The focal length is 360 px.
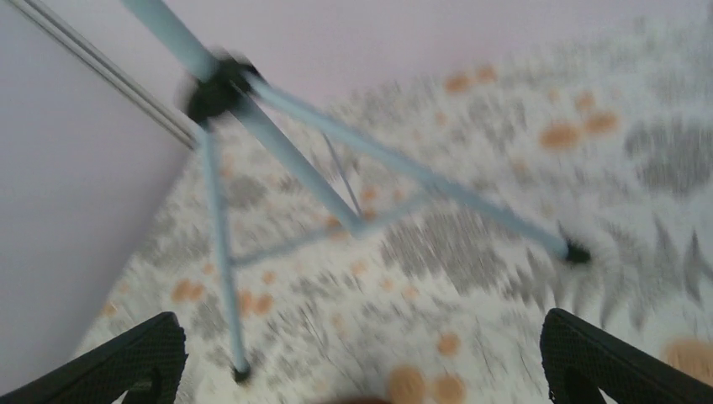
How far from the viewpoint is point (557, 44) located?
46.7cm

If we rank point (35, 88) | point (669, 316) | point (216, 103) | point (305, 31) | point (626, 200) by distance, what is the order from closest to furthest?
point (216, 103)
point (669, 316)
point (626, 200)
point (305, 31)
point (35, 88)

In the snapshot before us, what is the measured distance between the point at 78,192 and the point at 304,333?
0.559m

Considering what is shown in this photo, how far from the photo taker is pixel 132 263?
68.7cm

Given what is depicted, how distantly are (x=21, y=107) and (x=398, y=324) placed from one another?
2.369 ft

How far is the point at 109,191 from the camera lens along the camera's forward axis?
717 mm

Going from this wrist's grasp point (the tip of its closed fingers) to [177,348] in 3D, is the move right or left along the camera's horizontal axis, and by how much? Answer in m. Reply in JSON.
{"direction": "left", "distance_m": 0.049}

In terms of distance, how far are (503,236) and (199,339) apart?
0.412 m

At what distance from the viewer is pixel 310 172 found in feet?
1.086

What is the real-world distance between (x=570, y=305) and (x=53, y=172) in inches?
32.10

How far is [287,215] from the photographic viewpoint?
1.779 ft

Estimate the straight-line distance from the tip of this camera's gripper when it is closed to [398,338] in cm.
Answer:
28.2

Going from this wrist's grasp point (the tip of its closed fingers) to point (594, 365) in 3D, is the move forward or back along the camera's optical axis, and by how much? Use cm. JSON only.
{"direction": "back", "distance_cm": 2.3}

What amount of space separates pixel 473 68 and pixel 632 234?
316mm

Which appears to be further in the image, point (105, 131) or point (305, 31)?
point (105, 131)

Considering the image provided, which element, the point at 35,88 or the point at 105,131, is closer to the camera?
the point at 35,88

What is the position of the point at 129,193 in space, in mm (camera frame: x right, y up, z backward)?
(-477, 25, -749)

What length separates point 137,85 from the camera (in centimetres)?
75.5

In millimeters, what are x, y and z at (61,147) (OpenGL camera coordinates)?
(-542, 105, -654)

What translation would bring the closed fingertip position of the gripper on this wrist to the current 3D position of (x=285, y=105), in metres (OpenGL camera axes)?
(-0.052, 0.103, -0.154)

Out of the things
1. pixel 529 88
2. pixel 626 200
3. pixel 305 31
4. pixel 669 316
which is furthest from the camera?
pixel 305 31

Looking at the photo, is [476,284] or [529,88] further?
[529,88]

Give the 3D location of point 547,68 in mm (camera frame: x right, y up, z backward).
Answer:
(240, 173, -453)

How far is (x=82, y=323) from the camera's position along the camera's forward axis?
668 millimetres

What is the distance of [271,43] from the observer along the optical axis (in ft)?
1.912

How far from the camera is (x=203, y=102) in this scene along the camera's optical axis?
24.3 centimetres

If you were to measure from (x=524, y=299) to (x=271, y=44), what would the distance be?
0.521m
